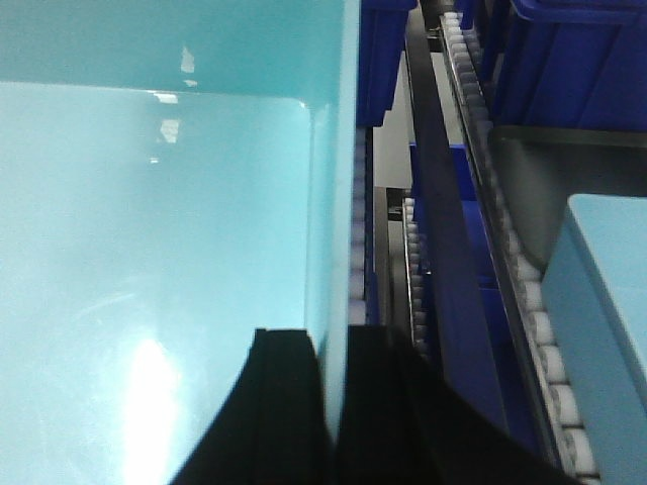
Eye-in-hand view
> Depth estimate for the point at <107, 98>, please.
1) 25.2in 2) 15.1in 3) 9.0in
3) 9.0in
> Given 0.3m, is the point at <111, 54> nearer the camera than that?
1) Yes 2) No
1) Yes
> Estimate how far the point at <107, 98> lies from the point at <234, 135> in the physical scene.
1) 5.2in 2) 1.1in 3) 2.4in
3) 2.4in
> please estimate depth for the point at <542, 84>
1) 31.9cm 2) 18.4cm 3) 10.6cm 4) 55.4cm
4) 55.4cm
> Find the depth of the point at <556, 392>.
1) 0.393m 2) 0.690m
1) 0.393m
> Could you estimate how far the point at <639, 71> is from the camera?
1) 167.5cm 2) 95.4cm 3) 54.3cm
3) 54.3cm
